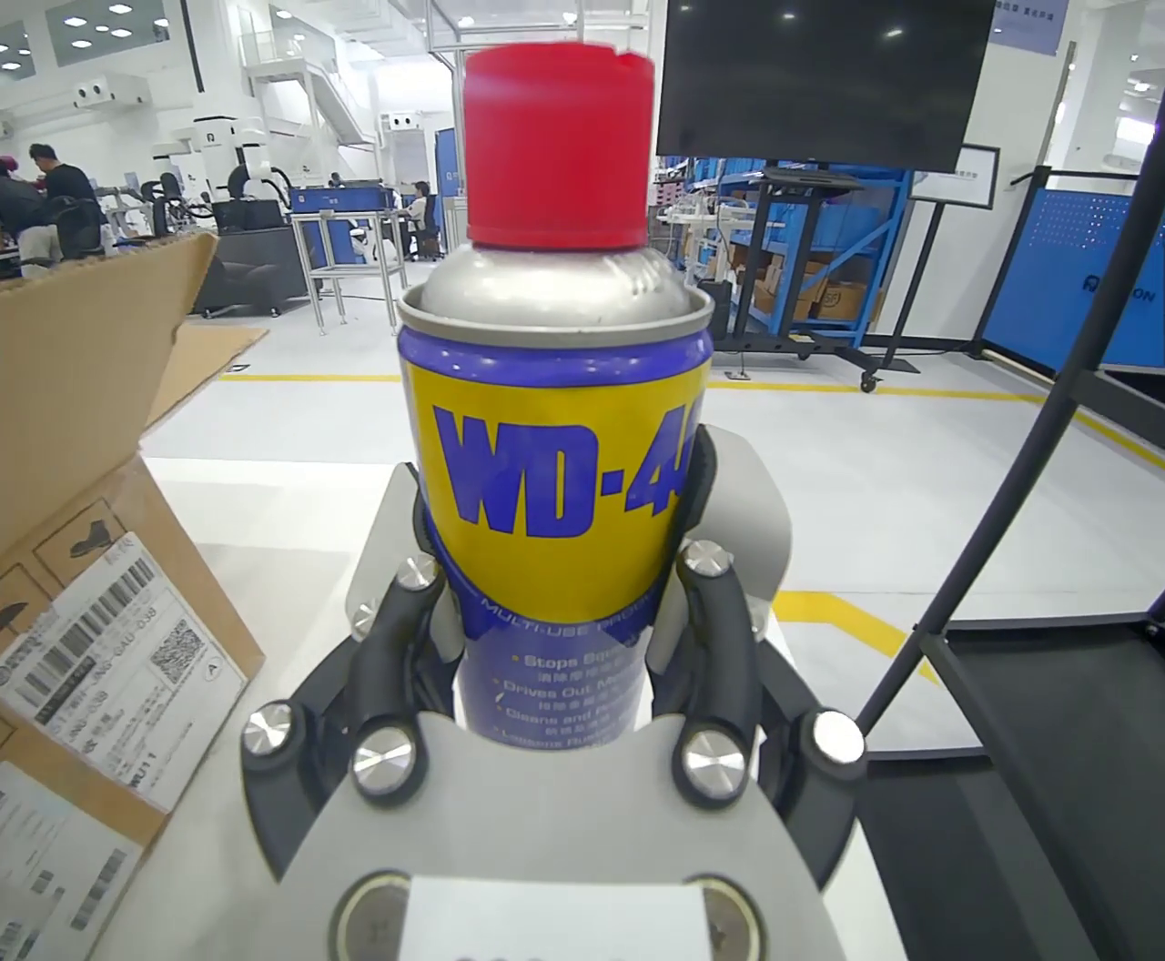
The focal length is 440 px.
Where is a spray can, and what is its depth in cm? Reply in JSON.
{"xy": [556, 351], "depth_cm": 6.3}
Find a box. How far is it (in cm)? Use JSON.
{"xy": [127, 655], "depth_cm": 17.8}
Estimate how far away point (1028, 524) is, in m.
1.272
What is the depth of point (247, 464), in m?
0.453
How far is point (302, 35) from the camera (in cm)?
450.7
